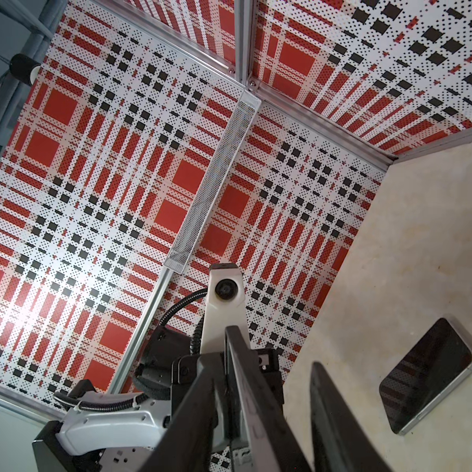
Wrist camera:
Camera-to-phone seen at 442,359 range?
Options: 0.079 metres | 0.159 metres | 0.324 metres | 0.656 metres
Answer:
0.324 metres
